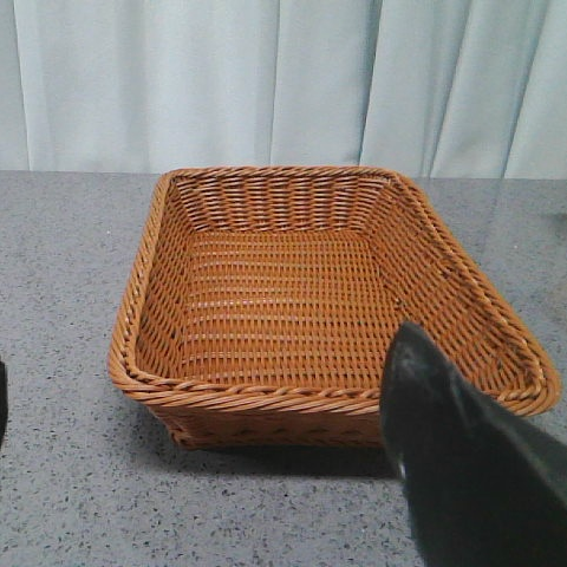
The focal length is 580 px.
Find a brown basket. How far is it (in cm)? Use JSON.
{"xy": [275, 280], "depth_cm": 50.5}
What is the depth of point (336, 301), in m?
0.473
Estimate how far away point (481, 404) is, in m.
0.079
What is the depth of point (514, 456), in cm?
7.2
